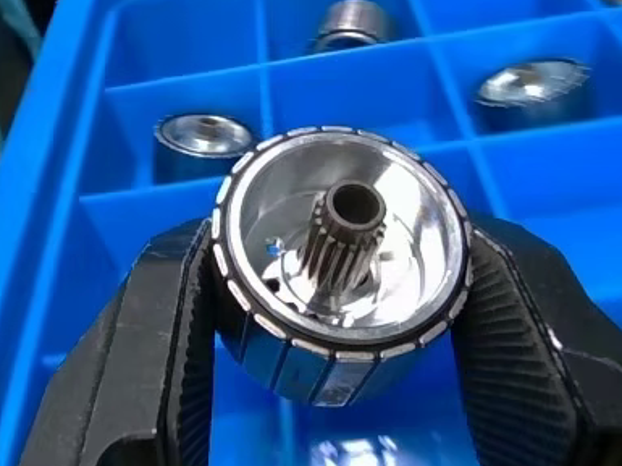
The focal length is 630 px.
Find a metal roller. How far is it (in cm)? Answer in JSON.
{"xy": [341, 235], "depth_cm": 7.7}
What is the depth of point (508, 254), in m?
0.078
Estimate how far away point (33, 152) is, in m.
0.159
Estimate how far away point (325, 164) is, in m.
0.092
